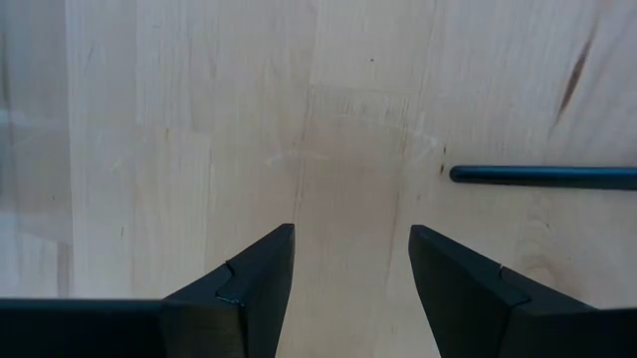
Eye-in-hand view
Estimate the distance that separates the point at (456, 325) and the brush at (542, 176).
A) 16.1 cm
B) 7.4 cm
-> B
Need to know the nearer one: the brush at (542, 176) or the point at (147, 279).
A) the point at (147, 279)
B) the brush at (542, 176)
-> B
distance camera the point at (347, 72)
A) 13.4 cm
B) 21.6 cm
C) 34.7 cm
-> A
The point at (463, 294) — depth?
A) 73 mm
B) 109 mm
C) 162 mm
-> A
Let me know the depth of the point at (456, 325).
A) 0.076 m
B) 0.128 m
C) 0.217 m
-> A
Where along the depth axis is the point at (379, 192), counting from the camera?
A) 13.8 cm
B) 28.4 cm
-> A
